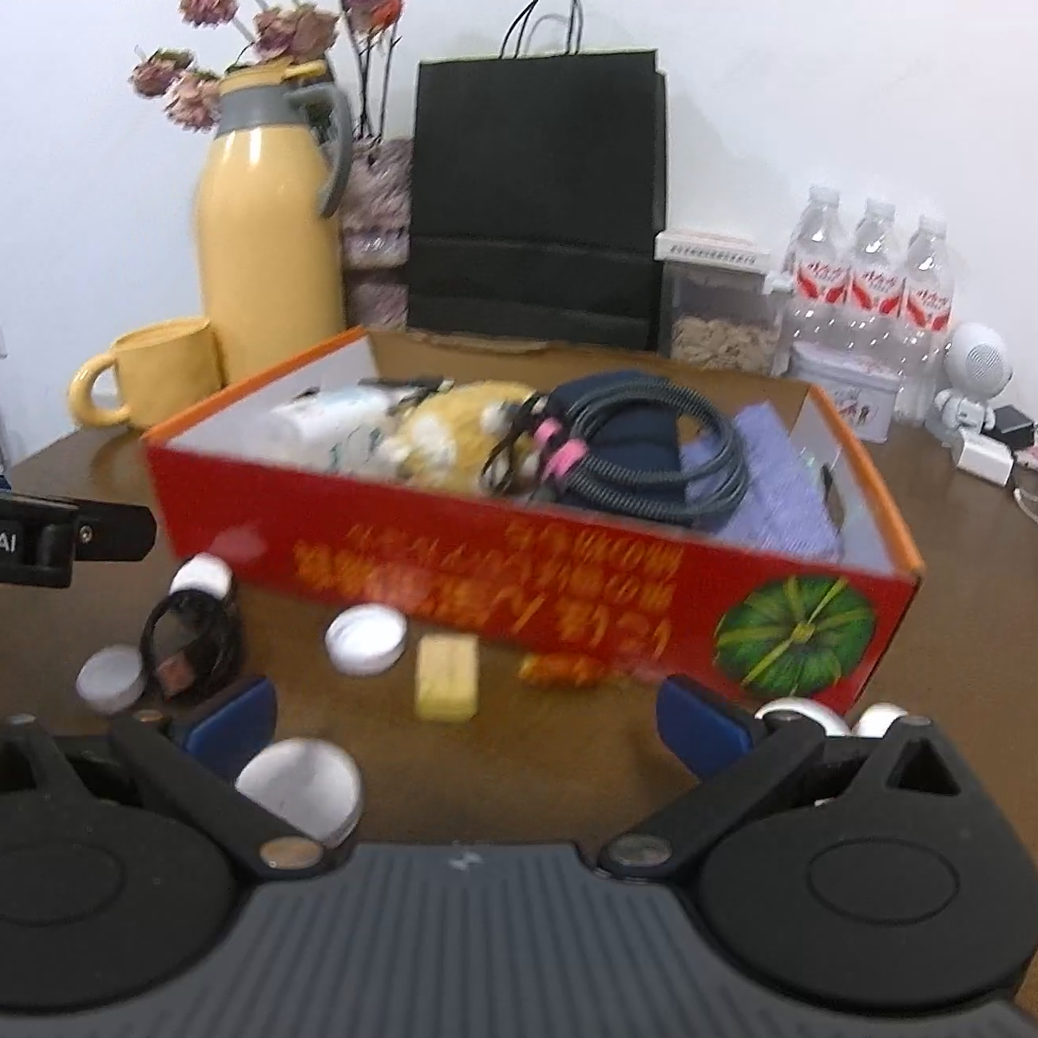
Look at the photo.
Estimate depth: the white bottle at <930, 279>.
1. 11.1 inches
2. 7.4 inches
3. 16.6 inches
3

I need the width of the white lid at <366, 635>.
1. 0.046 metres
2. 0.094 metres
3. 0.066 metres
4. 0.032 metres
4

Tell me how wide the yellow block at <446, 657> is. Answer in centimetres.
2.2 centimetres

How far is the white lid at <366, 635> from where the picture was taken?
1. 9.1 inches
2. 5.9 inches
1

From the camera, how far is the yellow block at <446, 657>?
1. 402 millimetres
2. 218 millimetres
2

